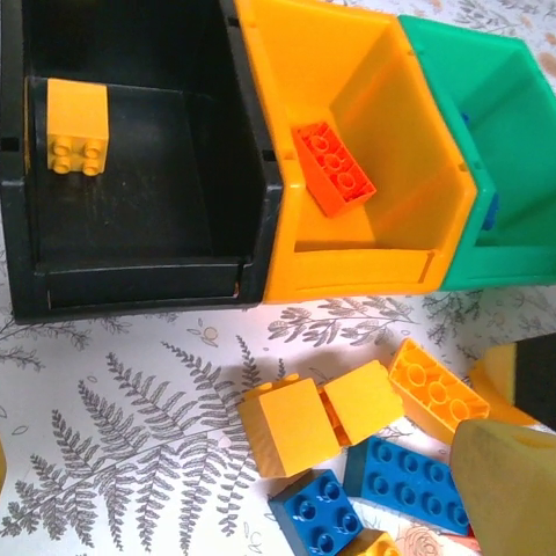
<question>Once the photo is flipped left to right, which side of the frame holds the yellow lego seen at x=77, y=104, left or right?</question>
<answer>Right.</answer>
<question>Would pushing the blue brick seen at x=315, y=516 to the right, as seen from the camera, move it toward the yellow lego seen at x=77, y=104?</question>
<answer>No.</answer>
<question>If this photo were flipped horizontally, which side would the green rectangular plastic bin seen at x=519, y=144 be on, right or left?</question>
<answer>Left.</answer>
